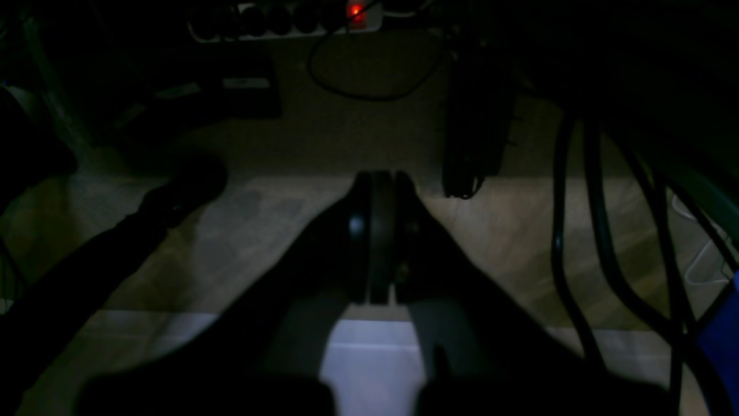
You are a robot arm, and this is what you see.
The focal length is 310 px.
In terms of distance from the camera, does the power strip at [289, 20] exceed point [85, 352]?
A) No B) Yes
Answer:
A)
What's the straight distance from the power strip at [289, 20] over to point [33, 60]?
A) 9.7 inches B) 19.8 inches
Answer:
B)
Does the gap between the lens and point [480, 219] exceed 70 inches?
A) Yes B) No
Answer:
B)
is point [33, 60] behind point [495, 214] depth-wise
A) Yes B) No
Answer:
B)
